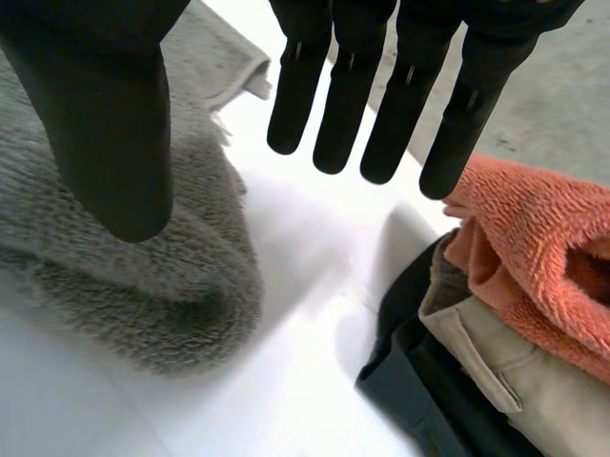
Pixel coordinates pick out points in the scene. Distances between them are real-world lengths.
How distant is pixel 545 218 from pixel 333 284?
133mm

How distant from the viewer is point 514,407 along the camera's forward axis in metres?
0.175

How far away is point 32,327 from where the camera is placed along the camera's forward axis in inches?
4.75

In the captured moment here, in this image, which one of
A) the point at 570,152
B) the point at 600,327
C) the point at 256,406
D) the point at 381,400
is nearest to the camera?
the point at 600,327

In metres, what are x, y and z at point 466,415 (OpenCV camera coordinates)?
(0.087, 0.100, 0.196)

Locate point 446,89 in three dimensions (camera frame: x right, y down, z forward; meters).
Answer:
(0.208, -0.194, 0.535)

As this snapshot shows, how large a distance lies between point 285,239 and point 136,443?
0.137 meters

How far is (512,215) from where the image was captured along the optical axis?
146mm

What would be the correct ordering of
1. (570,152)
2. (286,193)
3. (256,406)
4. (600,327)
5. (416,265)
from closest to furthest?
(600,327)
(256,406)
(286,193)
(416,265)
(570,152)

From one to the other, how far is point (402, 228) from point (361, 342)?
16.9 cm

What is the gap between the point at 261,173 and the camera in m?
0.262

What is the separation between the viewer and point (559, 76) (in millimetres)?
476

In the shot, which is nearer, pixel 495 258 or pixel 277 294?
pixel 495 258

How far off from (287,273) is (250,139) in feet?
0.375

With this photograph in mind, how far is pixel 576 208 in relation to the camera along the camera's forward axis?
128mm

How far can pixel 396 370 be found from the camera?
0.636 feet

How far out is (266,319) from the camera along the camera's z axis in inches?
7.38

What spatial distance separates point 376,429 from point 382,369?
29 millimetres

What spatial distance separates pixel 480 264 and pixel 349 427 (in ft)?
0.327

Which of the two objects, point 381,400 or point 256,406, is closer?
point 256,406

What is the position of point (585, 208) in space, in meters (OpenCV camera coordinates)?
(0.097, -0.006, 0.127)

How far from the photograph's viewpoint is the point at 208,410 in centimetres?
14.2
